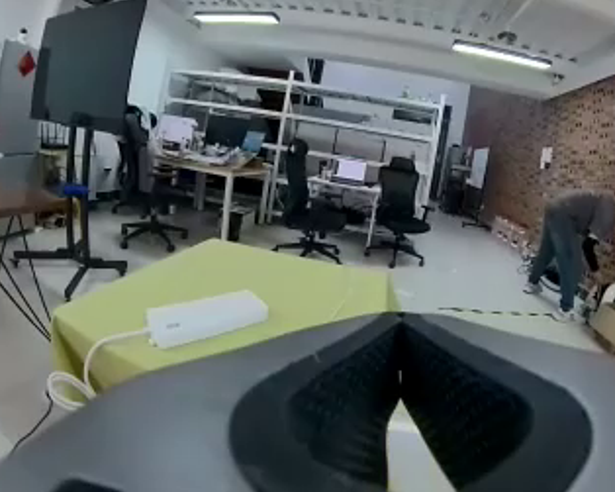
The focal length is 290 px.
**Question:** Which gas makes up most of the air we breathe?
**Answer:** Nitrogen

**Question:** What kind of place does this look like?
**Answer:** It looks like an office or workshop room with desks and shelves.

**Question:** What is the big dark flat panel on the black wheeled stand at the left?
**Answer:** A large display screen

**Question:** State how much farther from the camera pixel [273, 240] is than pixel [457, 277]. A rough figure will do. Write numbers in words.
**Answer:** forty-nine centimetres

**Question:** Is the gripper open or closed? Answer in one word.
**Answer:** Open

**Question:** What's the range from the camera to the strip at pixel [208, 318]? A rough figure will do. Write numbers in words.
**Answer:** fifty-six centimetres

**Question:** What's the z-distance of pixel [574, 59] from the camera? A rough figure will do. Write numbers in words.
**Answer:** two hundred twenty-seven centimetres

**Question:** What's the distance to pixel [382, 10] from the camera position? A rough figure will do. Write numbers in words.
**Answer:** two hundred seventy-four centimetres

